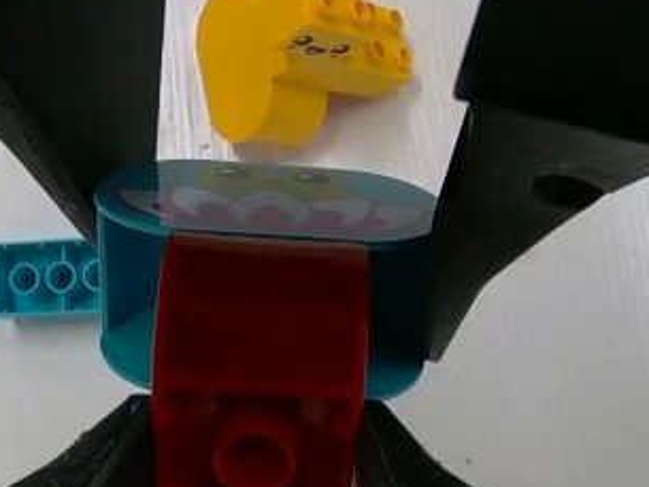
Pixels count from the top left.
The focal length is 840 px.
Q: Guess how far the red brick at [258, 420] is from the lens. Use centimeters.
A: The camera is 12.7 centimeters from the red brick at [258, 420].
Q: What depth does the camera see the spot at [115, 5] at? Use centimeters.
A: It's 14.4 centimeters away.
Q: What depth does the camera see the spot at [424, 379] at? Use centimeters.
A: About 34.0 centimeters.
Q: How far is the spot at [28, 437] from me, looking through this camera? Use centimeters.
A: 34.9 centimeters from the camera.
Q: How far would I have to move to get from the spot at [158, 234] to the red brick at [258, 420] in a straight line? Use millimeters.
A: My estimate is 35 millimeters.
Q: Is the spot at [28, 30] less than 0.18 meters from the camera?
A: yep
